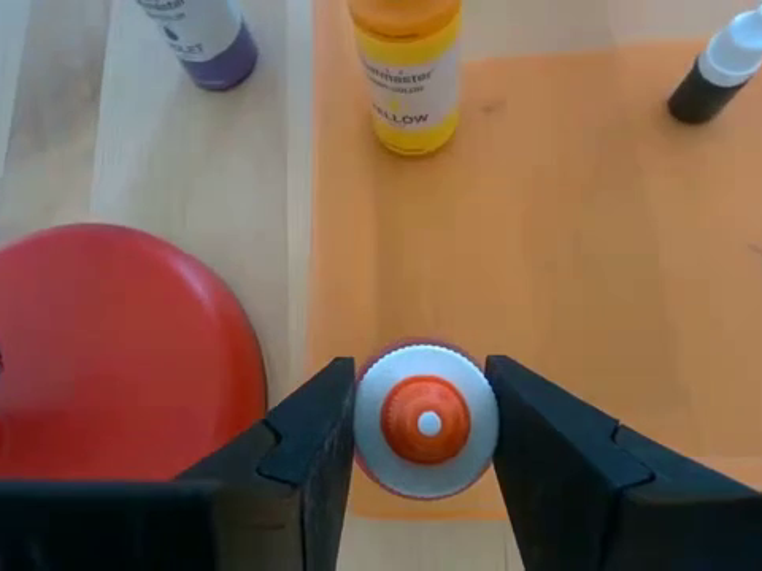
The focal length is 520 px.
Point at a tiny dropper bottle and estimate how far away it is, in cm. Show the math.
Pixel: (729, 62)
Opposite edges: (709, 43), (748, 80)
Apparent span = sqrt((748 - 709)^2 + (80 - 43)^2) = 54 px
True span ≈ 1.8 cm
Depth = focal length * true span / apparent span = 520 * 1.8 / 54 = 17.3 cm
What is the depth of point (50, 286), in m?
0.19
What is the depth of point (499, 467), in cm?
9.5
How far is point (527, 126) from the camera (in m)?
0.21
